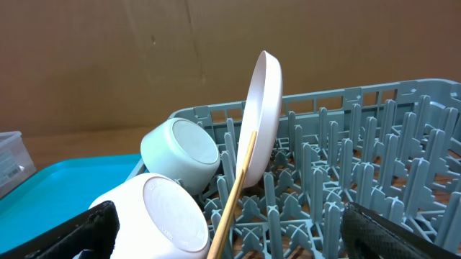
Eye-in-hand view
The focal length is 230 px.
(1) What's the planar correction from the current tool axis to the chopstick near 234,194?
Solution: 0.005 metres right / 0.077 metres down
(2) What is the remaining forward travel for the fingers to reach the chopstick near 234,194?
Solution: 0.103 metres
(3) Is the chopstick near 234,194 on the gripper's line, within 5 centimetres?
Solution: no
